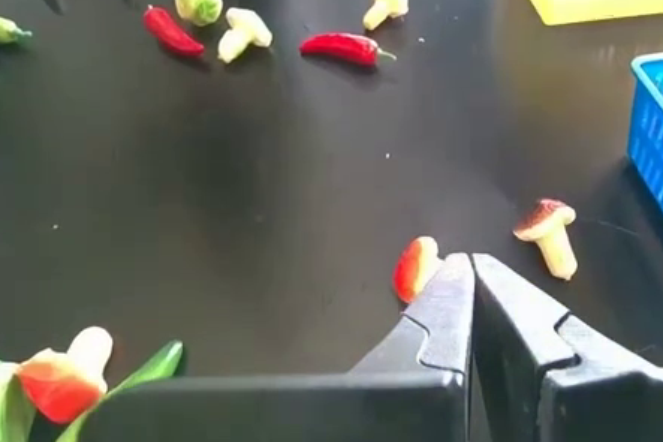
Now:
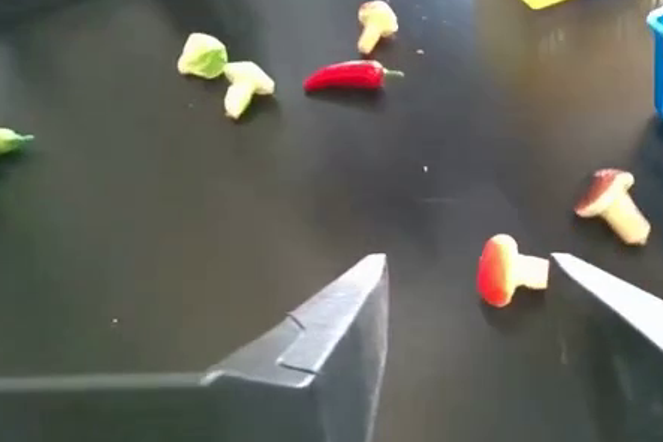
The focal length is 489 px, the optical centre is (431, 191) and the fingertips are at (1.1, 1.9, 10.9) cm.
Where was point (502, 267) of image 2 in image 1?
[418, 267]
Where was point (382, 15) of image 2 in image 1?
out of view
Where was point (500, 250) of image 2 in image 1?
[421, 251]
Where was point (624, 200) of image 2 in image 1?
[560, 233]
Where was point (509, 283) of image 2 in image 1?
[419, 284]
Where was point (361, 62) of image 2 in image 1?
[358, 37]
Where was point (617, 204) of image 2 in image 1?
[552, 235]
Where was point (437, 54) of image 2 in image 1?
[438, 46]
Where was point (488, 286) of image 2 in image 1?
[401, 283]
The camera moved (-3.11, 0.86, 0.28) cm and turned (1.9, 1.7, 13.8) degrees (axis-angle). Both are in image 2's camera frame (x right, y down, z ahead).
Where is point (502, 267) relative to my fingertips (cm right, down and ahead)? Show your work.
In image 1: (418, 267)
Lens distortion: small
Corrected for the turn = (418, 267) rotated by (-1.9, -1.7, -13.8) degrees = (424, 286)
Parallax in x = 424 - 502 = -78 px
Pixels from centre = 424 - 431 = -7 px
Depth = (focal length × move right - pixels from centre × move ahead) / parallax = (489 × (-3.11) - (-7) × 0.28) / (-78) = (-1520.79 - (-1.96)) / (-78) = -1518.83 / (-78) = 19.5 cm
Right of the camera = (x - centre x) × depth / focal length = (502 - 431) × 19.5 / 489 = 2.8 cm
Down from the camera = (y - centre y) × depth / focal length = (267 - 191) × 19.5 / 489 = 3.0 cm
Offset = (right, down, depth) - fingertips = (2.8, 3.0, 19.5) - (1.1, 1.9, 10.9) = (1.7, 1.1, 8.6) cm
Between the fingers? no
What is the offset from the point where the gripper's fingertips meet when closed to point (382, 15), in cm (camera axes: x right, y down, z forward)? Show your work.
In image 1: out of view, so can't triangulate
Estimated depth ≈ 32.9 cm
Right of the camera = (x - centre x) × depth / focal length = (382 - 431) × 32.9 / 489 = -3.3 cm
Down from the camera = (y - centre y) × depth / focal length = (15 - 191) × 32.9 / 489 = -11.8 cm
Offset = (right, down, depth) - fingertips = (-3.3, -11.8, 32.9) - (1.1, 1.9, 10.9) = (-4.4, -13.7, 22.0) cm
Between the fingers? no
